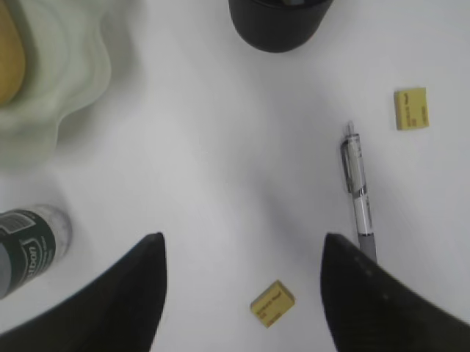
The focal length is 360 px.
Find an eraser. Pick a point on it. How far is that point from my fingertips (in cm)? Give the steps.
Where the fingertips would meet: at (241, 258), depth ≈ 12.0 cm
Eraser: at (272, 302), depth ≈ 30.2 cm
Ahead = object depth - fingertip depth = 30.2 - 12.0 = 18.2 cm
Right of the fingertips ≈ 2.9 cm
Down from the fingertips ≈ 8.4 cm
Distance = √(ahead² + right² + down²) = √(18.2² + 2.9² + 8.4²) = 20.3 cm
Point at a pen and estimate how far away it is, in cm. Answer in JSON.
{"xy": [358, 191], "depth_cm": 29.5}
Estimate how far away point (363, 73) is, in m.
0.30
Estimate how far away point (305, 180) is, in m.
0.30
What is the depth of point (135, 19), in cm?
30.4
